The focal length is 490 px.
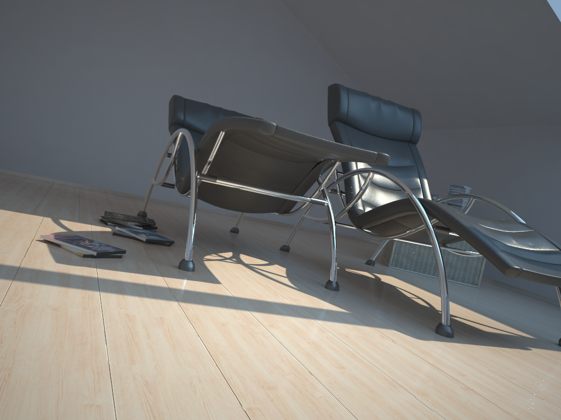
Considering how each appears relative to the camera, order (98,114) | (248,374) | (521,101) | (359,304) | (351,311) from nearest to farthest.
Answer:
(248,374)
(351,311)
(359,304)
(521,101)
(98,114)

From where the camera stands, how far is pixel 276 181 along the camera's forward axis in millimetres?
2724

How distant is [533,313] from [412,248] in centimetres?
105

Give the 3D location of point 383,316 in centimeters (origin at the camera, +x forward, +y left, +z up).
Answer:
(211, -45, -46)

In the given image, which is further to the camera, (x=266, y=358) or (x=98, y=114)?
(x=98, y=114)

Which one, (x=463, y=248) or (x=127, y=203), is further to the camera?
(x=127, y=203)

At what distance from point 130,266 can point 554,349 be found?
6.31ft

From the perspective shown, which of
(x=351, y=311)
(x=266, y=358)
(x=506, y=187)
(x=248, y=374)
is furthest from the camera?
(x=506, y=187)

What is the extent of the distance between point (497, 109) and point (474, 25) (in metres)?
1.01

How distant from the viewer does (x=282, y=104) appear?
18.7 feet

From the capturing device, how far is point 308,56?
18.9 feet

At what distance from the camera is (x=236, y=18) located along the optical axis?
5382 mm

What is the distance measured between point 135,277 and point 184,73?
3.86m

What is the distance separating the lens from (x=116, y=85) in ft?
16.4

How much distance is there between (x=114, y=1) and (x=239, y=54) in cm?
138

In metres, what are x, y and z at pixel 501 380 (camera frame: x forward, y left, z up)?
(1.55, -0.70, -0.55)

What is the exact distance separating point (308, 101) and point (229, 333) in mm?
4737

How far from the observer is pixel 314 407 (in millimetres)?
1053

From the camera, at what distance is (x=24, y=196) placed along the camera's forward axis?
344cm

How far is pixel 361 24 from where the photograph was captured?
4.90 metres

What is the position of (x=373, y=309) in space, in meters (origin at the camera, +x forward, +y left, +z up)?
(2.20, -0.42, -0.45)

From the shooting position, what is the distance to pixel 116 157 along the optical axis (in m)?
5.09

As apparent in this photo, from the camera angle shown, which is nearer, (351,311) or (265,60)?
(351,311)
